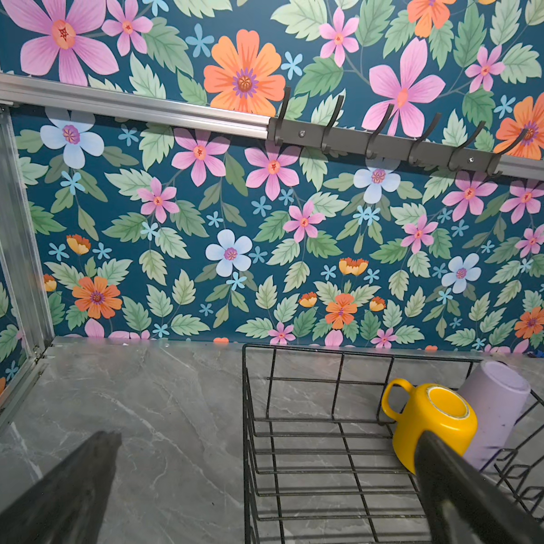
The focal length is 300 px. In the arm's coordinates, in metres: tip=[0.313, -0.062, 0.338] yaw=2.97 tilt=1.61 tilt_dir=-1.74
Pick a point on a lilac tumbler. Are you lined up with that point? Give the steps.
Lilac tumbler: pixel (496, 390)
Going straight down, the gripper lands: below the image
Error right in the image ≈ 0.338 m
Error up in the image ≈ 0.238 m
Image right, in the arm's axes = (cos(yaw), sin(yaw)) = (cos(2.97), sin(2.97)) = (-0.985, 0.171)
Image up, in the arm's axes = (-sin(yaw), cos(yaw)) = (-0.171, -0.985)
Move = error right × image right + error up × image up = 0.338 × (-0.985, 0.171) + 0.238 × (-0.171, -0.985) = (-0.374, -0.177) m
New position = tip + move = (0.313, -0.062) + (-0.374, -0.177) = (-0.061, -0.239) m
Distance to move = √((-0.374)² + (-0.177)²) = 0.414 m
Lined up (within 0.02 m)? 0.414 ≥ 0.02, so no
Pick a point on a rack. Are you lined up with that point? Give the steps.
Rack: pixel (330, 488)
Going straight down, the gripper lands: below the image
Error right in the image ≈ 0.139 m
Error up in the image ≈ 0.198 m
Image right, in the arm's axes = (cos(yaw), sin(yaw)) = (cos(2.97), sin(2.97)) = (-0.985, 0.171)
Image up, in the arm's axes = (-sin(yaw), cos(yaw)) = (-0.171, -0.985)
Move = error right × image right + error up × image up = 0.139 × (-0.985, 0.171) + 0.198 × (-0.171, -0.985) = (-0.171, -0.171) m
New position = tip + move = (0.313, -0.062) + (-0.171, -0.171) = (0.142, -0.233) m
Distance to move = √((-0.171)² + (-0.171)²) = 0.242 m
Lined up (within 0.02 m)? 0.242 ≥ 0.02, so no
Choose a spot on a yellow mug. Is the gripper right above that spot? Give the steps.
Yellow mug: pixel (439, 412)
Going straight down, the gripper lands: below the image
Error right in the image ≈ 0.254 m
Error up in the image ≈ 0.216 m
Image right, in the arm's axes = (cos(yaw), sin(yaw)) = (cos(2.97), sin(2.97)) = (-0.985, 0.171)
Image up, in the arm's axes = (-sin(yaw), cos(yaw)) = (-0.171, -0.985)
Move = error right × image right + error up × image up = 0.254 × (-0.985, 0.171) + 0.216 × (-0.171, -0.985) = (-0.287, -0.169) m
New position = tip + move = (0.313, -0.062) + (-0.287, -0.169) = (0.026, -0.231) m
Distance to move = √((-0.287)² + (-0.169)²) = 0.333 m
Lined up (within 0.02 m)? 0.333 ≥ 0.02, so no
